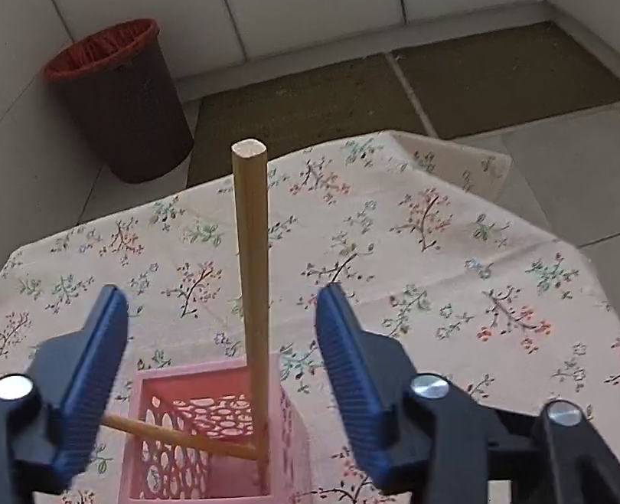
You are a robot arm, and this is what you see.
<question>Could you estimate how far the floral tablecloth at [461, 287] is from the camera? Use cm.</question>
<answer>approx. 34.4 cm</answer>
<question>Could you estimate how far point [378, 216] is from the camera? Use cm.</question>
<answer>approx. 40.3 cm</answer>
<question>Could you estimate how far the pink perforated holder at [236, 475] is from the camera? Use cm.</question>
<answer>approx. 27.2 cm</answer>
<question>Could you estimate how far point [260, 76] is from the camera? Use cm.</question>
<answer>approx. 111.7 cm</answer>
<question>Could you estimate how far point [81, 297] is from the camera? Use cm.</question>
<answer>approx. 41.0 cm</answer>
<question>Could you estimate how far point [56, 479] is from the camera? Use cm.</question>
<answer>approx. 6.3 cm</answer>
